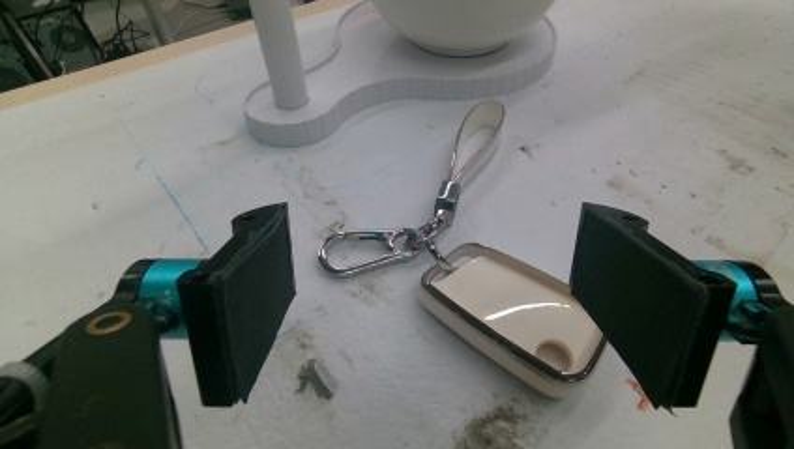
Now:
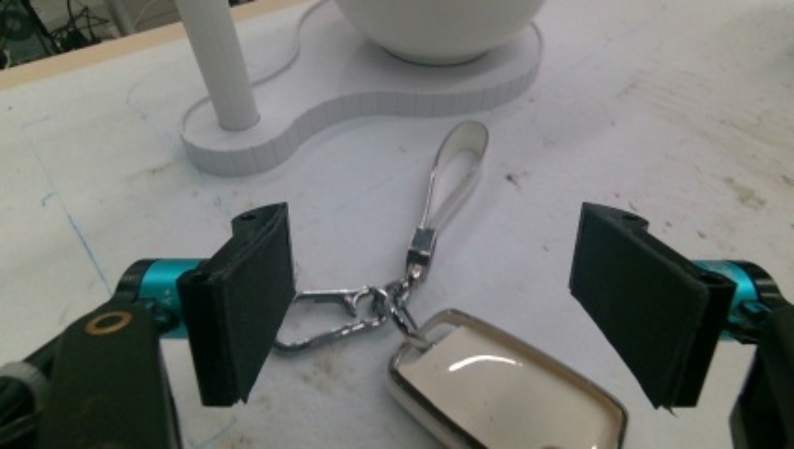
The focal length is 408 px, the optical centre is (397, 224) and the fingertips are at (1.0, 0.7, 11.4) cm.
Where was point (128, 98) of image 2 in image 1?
[196, 87]
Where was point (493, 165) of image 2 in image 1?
[509, 139]
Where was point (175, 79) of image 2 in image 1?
[234, 71]
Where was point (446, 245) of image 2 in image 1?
[468, 198]
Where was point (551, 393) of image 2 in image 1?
[552, 304]
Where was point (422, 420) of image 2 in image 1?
[449, 322]
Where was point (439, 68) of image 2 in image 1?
[462, 58]
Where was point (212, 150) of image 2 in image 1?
[272, 124]
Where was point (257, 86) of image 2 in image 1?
[307, 74]
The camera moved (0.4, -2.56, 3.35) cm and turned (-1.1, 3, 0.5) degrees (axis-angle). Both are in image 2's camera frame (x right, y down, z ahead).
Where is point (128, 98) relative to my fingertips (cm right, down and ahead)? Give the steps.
In image 1: (196, 87)
Lens distortion: small
With the camera's turn undone = (196, 87) rotated by (1.1, -3, -0.5) degrees = (166, 76)
Shift in x = 166 - 128 = 38 px
Pixels from centre = 166 - 397 = -231 px
Depth = (focal length × move right - pixels from centre × move ahead) / shift = (408 × 0.4 - (-231) × 3.35) / 38 = (163.2 - (-773.85)) / 38 = 937.05 / 38 = 24.7 cm
Right of the camera ≈ -16.5 cm
Down from the camera ≈ -7.8 cm
Offset = (right, down, depth) - fingertips = (-16.5, -7.8, 24.7) - (1.0, 0.7, 11.4) = (-17.5, -8.5, 13.3) cm
Between the fingers? no
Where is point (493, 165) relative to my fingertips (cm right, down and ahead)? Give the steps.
In image 1: (509, 139)
Lens distortion: small
With the camera's turn undone = (509, 139) rotated by (1.1, -3, -0.5) degrees = (486, 131)
Shift in y = 131 - 165 = -34 px
Pixels from centre = 131 - 224 = -93 px
Depth = (focal length × move down - pixels from centre × move ahead) / shift = (408 × (-2.56) - (-93) × 3.35) / (-34) = (-1044.48 - (-311.55)) / (-34) = -732.93 / (-34) = 21.6 cm
Right of the camera = (x - centre x) × depth / focal length = (493 - 397) × 21.6 / 408 = 5.1 cm
Down from the camera = (y - centre y) × depth / focal length = (165 - 224) × 21.6 / 408 = -3.1 cm
Offset = (right, down, depth) - fingertips = (5.1, -3.1, 21.6) - (1.0, 0.7, 11.4) = (4.1, -3.8, 10.2) cm
Between the fingers? no
